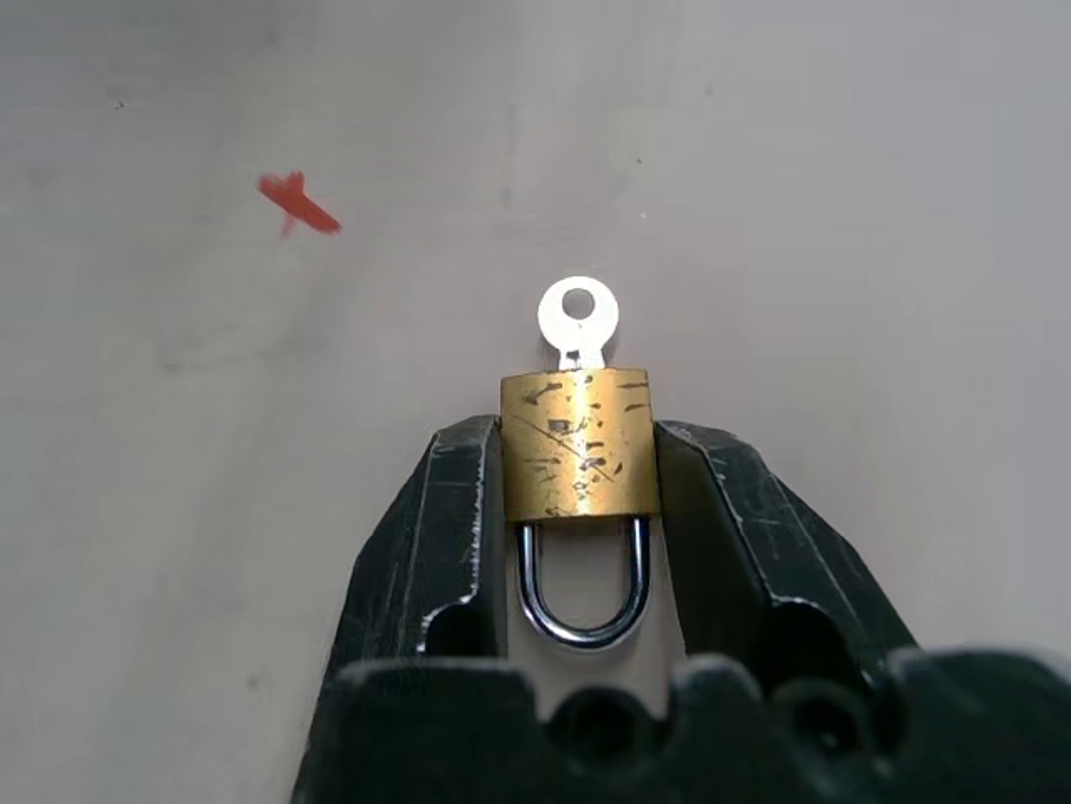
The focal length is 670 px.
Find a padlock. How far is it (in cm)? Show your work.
Pixel: (578, 427)
Edge pixels: (567, 279), (592, 648)
Apparent span = √((592 - 567)² + (648 - 279)²) = 370 px
Physical span ≈ 5.5 cm
Depth = focal length × physical span / apparent span = 670 × 5.5 / 370 = 10.0 cm
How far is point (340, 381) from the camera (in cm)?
9.9
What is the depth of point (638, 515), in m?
0.096
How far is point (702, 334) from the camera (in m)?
0.107
